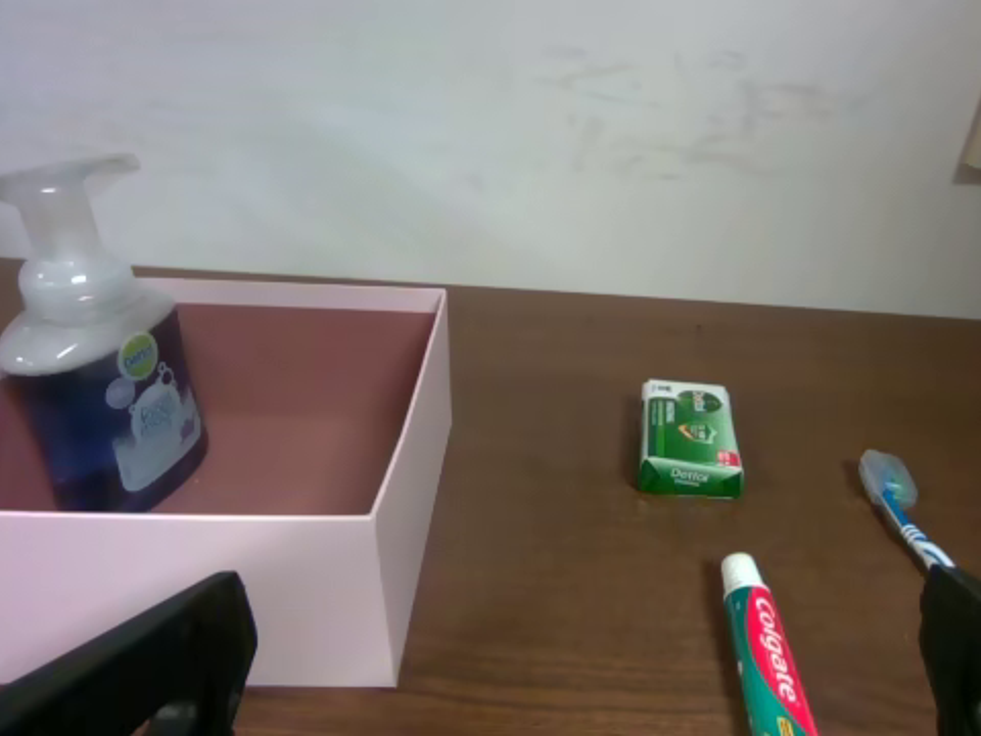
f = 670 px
1. Judging by the image, how wide do you think the green carton at <691, 467> is?
Close to 5.3 cm.
2. Tell me the distance from the viewpoint to the green carton at <691, 467>.
Close to 36.5 cm.
